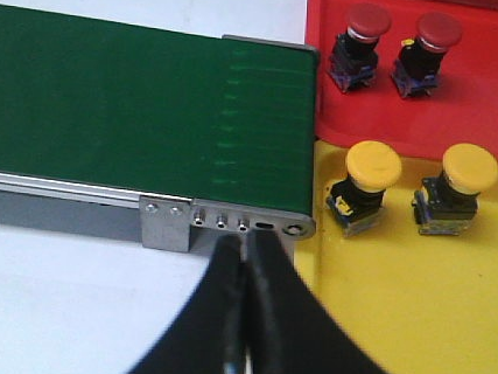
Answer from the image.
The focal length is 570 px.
Question: Would a gripper entering from the left border of the photo reach the yellow button seen at <372, 163> sooner than one entering from the right border? Return JSON.
Answer: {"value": "no"}

Question: What sign is the yellow button seen at <372, 163>'s horizontal offset from centre if leftward counts as positive, positive or negative? Return JSON.
Answer: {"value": "negative"}

Question: With y measured upward from the image's bottom edge, which of the red button seen at <370, 20> or the yellow button seen at <372, 163> comes first when sorting by y descending? Return JSON.
Answer: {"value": "the red button"}

Question: Which of the yellow button seen at <372, 163> or the red button seen at <370, 20> survives longer if the picture is cropped downward from its top? Return JSON.
Answer: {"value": "the yellow button"}

